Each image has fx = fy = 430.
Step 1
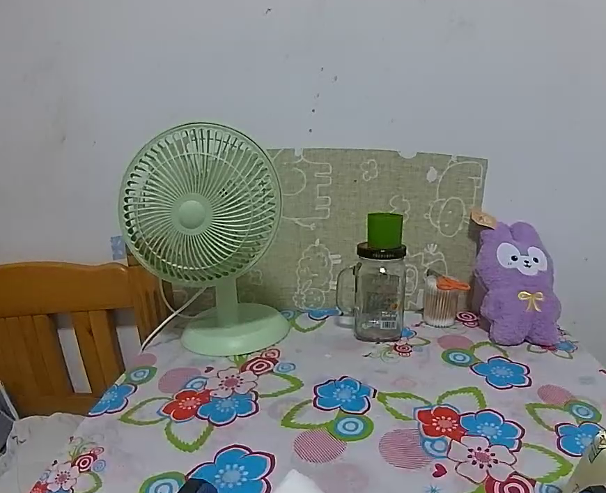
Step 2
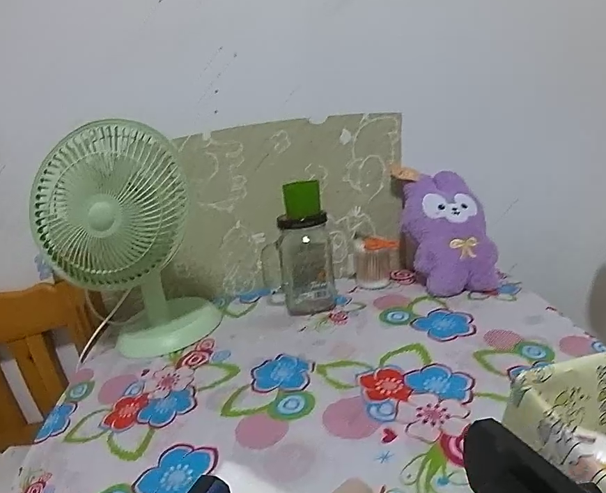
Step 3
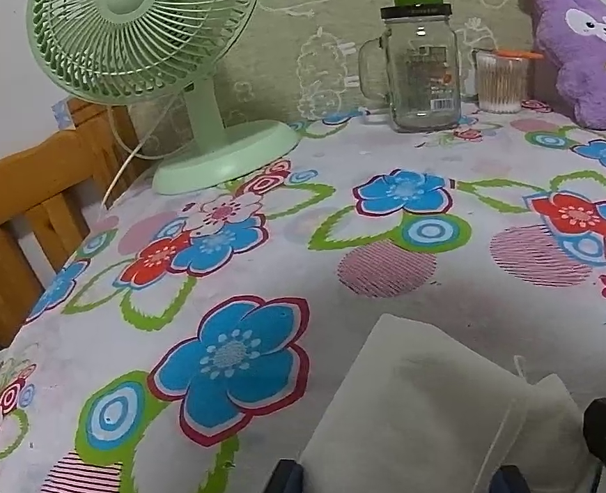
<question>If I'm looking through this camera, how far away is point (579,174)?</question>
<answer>11.7 inches</answer>
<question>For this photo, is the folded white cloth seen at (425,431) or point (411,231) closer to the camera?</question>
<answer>the folded white cloth seen at (425,431)</answer>
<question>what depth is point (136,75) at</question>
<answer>13.6 inches</answer>
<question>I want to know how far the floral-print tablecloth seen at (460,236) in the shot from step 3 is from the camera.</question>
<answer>9.7 inches</answer>
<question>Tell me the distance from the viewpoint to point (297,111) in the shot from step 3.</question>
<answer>22.8 inches</answer>
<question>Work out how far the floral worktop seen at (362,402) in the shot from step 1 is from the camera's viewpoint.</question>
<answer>18.3 inches</answer>
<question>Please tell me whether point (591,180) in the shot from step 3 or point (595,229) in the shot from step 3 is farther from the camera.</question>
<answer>point (591,180) in the shot from step 3</answer>
